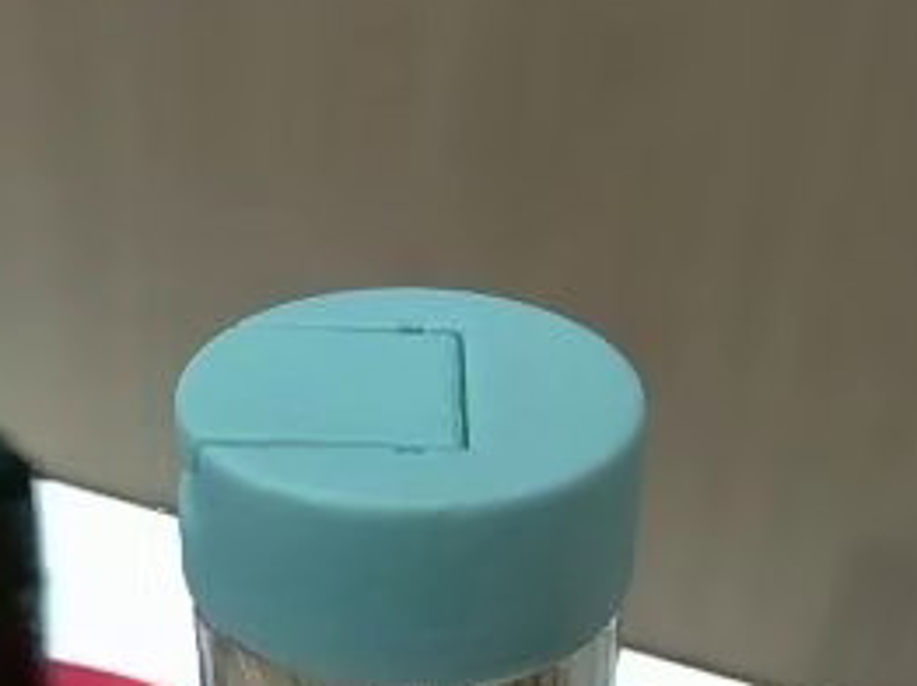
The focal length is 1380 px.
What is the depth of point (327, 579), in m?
0.117
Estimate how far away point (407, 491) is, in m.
0.115
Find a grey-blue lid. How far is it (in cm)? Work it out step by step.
Position in the image: (407, 463)
Endpoints: (180, 490), (638, 490)
Apparent size = 638 − 180 = 458 px
True size ≈ 4.2 cm
Depth = focal length × true size / apparent size = 1380 × 4.2 / 458 = 12.7 cm
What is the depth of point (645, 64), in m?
0.446
